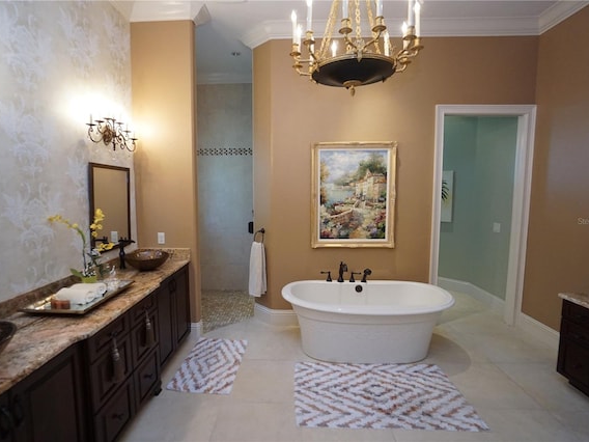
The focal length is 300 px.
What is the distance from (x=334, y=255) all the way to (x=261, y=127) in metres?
1.75

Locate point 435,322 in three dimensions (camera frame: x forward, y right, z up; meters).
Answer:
(2.84, 1.30, -0.94)

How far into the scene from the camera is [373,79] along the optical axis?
1.98 m

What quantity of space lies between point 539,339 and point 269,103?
391cm

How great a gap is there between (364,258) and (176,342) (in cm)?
221

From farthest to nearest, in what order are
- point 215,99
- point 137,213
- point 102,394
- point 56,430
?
point 215,99 → point 137,213 → point 102,394 → point 56,430

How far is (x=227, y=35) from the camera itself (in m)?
3.55

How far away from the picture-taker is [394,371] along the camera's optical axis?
2.74 metres

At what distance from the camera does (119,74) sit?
112 inches

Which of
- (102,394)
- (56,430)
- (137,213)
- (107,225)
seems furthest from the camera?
(137,213)

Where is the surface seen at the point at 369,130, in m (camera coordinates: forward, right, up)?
(3.48, 0.85, 1.04)

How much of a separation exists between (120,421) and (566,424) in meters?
3.01

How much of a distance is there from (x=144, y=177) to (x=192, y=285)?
4.13 ft

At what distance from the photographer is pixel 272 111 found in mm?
3436

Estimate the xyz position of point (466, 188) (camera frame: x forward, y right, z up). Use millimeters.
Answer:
(4680, 2599, 497)

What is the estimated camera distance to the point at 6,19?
170cm

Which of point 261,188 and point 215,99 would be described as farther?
point 215,99

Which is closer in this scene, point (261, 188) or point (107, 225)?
point (107, 225)

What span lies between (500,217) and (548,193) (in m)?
0.92

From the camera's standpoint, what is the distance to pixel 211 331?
3.46 metres

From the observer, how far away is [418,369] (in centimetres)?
278

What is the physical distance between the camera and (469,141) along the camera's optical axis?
4614 mm
